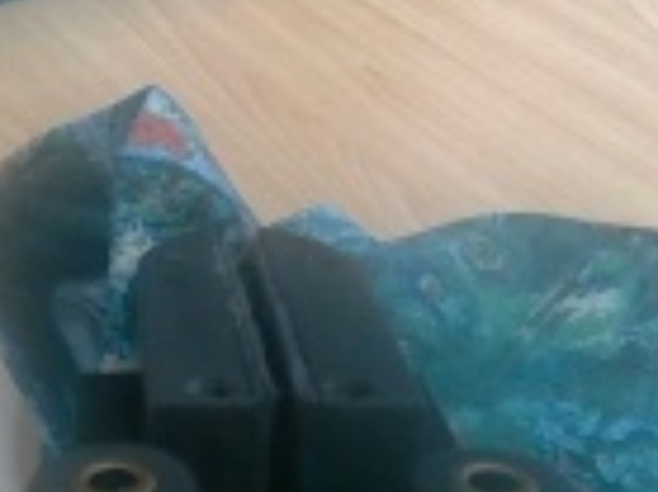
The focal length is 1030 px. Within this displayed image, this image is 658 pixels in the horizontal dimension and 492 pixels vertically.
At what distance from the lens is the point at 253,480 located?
7.8 cm

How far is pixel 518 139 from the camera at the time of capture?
1.516 feet

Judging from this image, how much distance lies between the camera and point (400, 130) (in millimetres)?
447

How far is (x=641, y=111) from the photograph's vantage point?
50.2 cm

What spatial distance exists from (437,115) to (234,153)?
100 mm

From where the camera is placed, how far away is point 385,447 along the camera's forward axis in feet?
0.26

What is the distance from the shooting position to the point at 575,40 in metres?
0.54

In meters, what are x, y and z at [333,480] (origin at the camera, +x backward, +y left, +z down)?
(-0.079, 0.000, 0.018)

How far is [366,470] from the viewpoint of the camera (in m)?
0.08

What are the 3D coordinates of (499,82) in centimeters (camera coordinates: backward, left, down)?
(-49.6, -7.6, -7.5)

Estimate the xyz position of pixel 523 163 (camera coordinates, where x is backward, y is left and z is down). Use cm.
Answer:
(-44.8, -7.8, -3.4)

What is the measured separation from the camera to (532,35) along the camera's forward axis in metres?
0.54

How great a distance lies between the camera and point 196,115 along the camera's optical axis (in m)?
0.42
